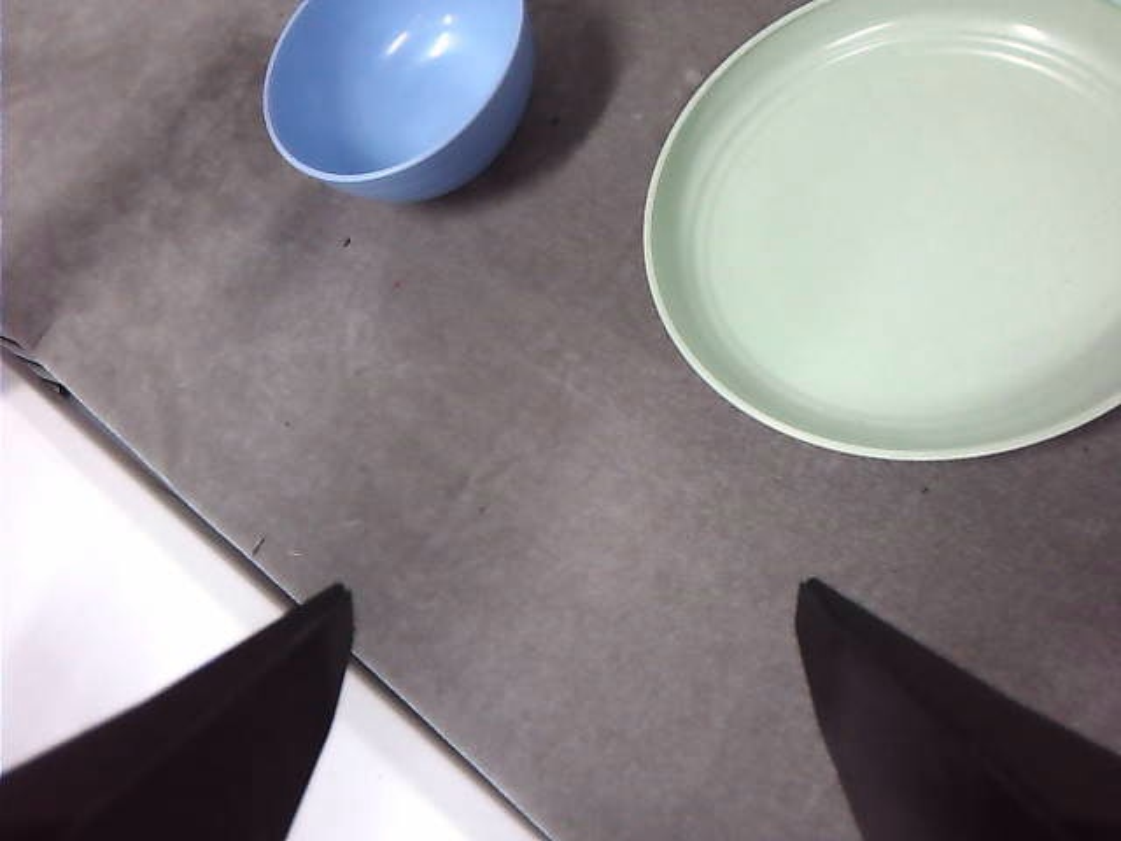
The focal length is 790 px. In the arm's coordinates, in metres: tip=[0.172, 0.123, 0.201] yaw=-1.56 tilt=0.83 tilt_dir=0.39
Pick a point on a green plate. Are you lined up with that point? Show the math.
Green plate: at (885, 200)
Going straight down, the gripper lands at: (765, 683)
Gap right in the picture: about 0.062 m
Gap up in the picture: about 0.180 m
Picture right, in the arm's axes = (cos(yaw), sin(yaw)) = (cos(-1.56), sin(-1.56)) = (0.011, -1.000)
Picture up, in the arm's axes = (-sin(yaw), cos(yaw)) = (1.000, 0.011)
Move = gap right * picture right + gap up * picture up = 0.062 * (0.011, -1.000) + 0.180 * (1.000, 0.011) = (0.181, -0.060) m
Target = tip + move = (0.172, 0.123) + (0.181, -0.060) = (0.353, 0.063) m
Length of the move = sqrt(0.181^2 + (-0.060)^2) = 0.191 m
Lined up (within 0.02 m)? 0.191 >= 0.02, so no
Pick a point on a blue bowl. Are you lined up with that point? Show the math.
Blue bowl: at (394, 97)
Going straight down, the gripper lands at: (765, 683)
Gap right in the picture: about -0.165 m
Gap up in the picture: about 0.294 m
Picture right, in the arm's axes = (cos(yaw), sin(yaw)) = (cos(-1.56), sin(-1.56)) = (0.011, -1.000)
Picture up, in the arm's axes = (-sin(yaw), cos(yaw)) = (1.000, 0.011)
Move = gap right * picture right + gap up * picture up = -0.165 * (0.011, -1.000) + 0.294 * (1.000, 0.011) = (0.292, 0.168) m
Target = tip + move = (0.172, 0.123) + (0.292, 0.168) = (0.464, 0.291) m
Length of the move = sqrt(0.292^2 + 0.168^2) = 0.337 m
Lined up (within 0.02 m)? 0.337 >= 0.02, so no
